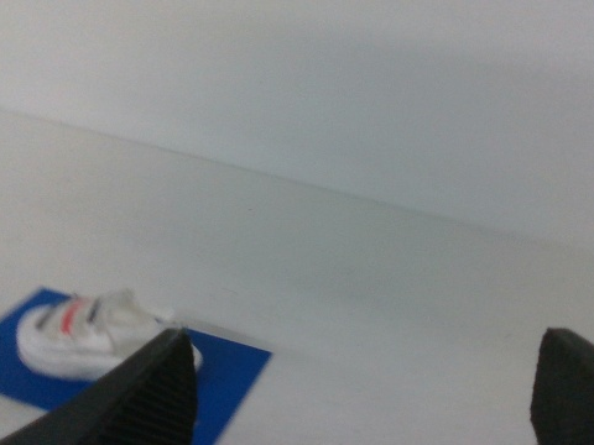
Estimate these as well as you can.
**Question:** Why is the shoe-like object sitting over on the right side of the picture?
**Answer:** It's actually on the left side.

**Question:** Camera-to-spot at [458, 50] range in meters? Reply in plain English.
**Answer:** The image puts the spot at [458, 50] at a depth of 0.522 m.

**Question:** What depth would a depth sensor at the camera report for the spot at [192, 307] in meters? Reply in plain English.
**Answer:** The camera is separated from the spot at [192, 307] by 0.450 m.

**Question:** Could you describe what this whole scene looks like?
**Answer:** A mostly bare, pale surface meets a plain light wall or backdrop behind it. On the left, a white shoe-like object with a reddish stripe rests on a flat coloured piece, and the whole picture is a little blurry. Two dark shapes, probably gripper fingers, poke in at the bottom left and the right edge.

**Question:** Please verify whether the lens is less than 0.96 m from the mat near [230, 378].
**Answer:** yes

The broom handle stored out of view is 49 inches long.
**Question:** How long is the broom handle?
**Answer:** 49 inches

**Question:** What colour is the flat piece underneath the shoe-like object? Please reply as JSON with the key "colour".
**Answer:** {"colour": "blue"}

